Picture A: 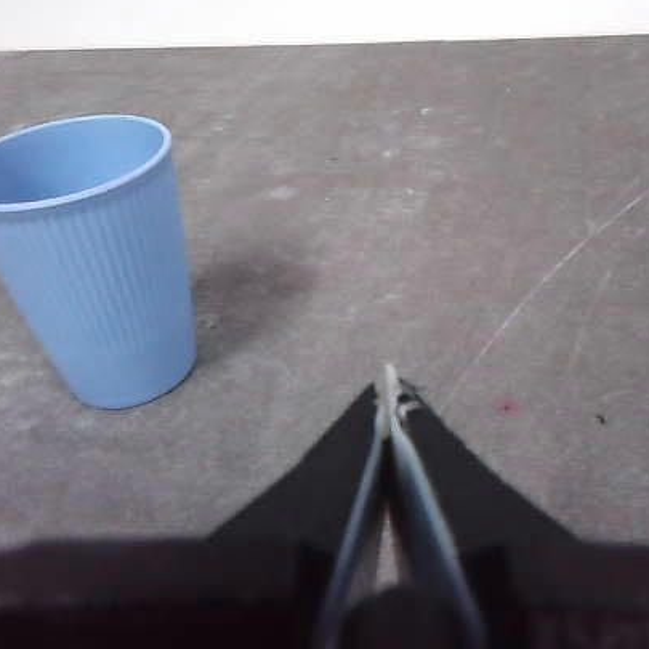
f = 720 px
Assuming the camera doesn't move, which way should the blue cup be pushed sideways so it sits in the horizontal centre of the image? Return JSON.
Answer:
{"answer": "right"}
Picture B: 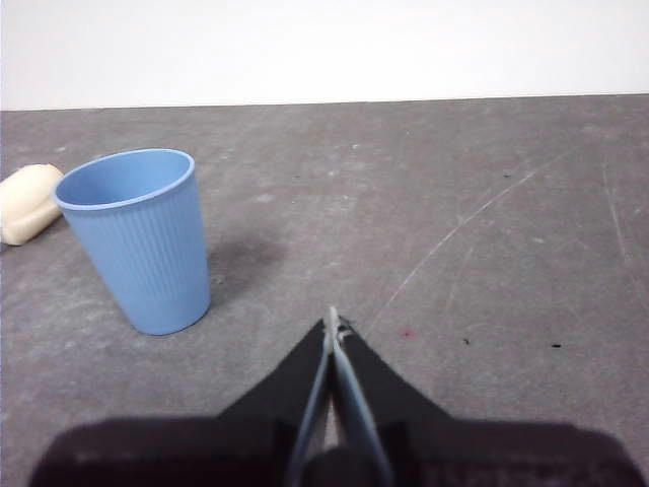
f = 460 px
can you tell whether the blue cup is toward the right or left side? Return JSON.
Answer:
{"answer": "left"}
